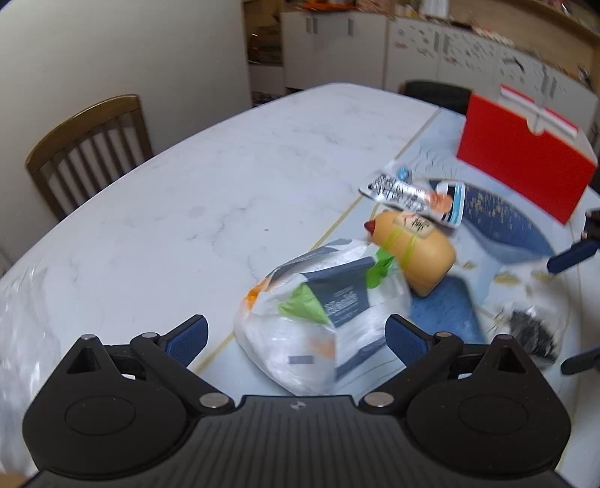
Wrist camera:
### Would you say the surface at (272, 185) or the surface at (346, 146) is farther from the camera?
I'd go with the surface at (346, 146).

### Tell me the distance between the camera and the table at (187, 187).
32.0 centimeters or so.

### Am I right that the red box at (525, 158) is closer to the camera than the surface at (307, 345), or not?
Nope

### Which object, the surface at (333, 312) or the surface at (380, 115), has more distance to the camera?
The surface at (380, 115) is farther.

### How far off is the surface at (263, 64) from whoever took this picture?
The surface at (263, 64) sits about 238.5 centimeters away.

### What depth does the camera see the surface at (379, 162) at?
34.7 centimeters, roughly.

